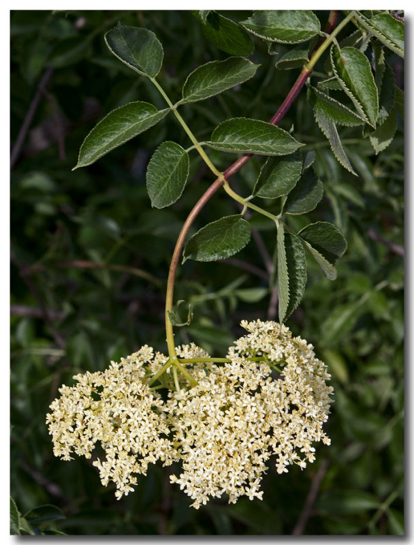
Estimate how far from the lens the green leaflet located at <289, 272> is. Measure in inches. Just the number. 18.3
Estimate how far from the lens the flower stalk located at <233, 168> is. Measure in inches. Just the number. 18.4
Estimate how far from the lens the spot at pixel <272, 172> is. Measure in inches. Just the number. 19.0
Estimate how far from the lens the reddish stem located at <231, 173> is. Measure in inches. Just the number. 18.4
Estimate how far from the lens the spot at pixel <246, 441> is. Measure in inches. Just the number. 17.3
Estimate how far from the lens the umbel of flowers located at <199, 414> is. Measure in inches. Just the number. 17.4
